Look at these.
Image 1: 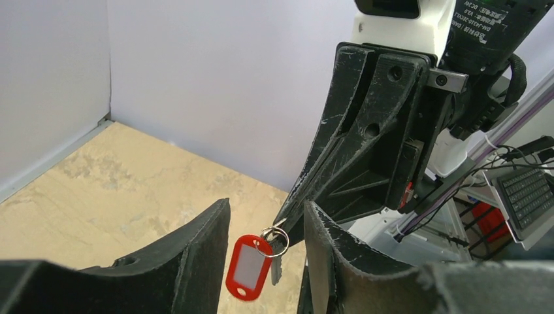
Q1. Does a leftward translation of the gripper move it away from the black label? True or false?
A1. True

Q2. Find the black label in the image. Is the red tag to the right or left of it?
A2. left

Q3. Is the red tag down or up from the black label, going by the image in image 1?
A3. down

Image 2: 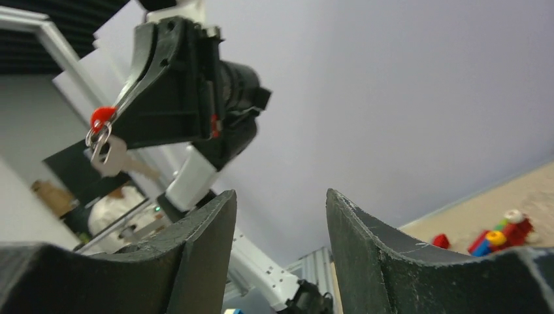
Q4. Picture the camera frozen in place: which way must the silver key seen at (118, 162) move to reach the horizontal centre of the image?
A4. right

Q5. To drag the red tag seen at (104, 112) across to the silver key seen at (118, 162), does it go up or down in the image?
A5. down

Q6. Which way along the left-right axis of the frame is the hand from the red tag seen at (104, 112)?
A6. right

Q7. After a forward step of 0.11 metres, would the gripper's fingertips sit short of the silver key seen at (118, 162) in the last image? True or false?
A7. False

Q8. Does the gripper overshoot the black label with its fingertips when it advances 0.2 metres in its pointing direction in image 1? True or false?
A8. True

